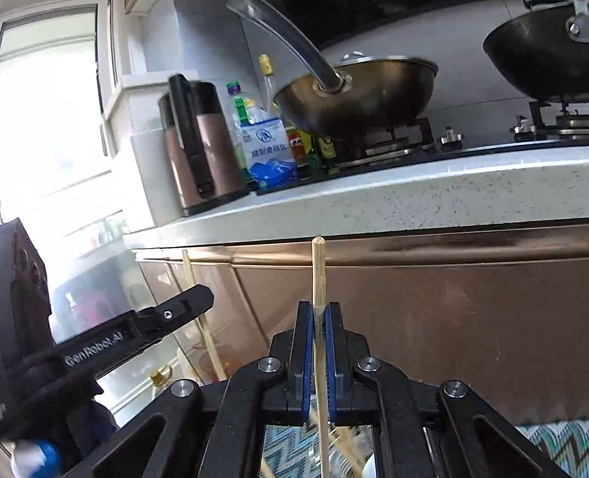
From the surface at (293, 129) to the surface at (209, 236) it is 383 mm.
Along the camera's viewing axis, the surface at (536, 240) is 157 mm out.
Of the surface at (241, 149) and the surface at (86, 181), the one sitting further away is the surface at (86, 181).
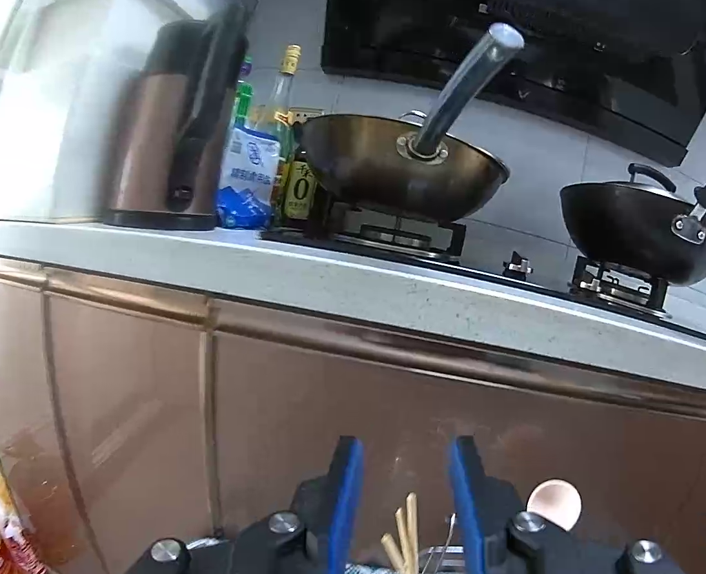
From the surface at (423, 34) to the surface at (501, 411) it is 755 mm.
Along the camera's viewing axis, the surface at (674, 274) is 470 mm out.
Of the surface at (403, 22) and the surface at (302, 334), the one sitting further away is the surface at (403, 22).
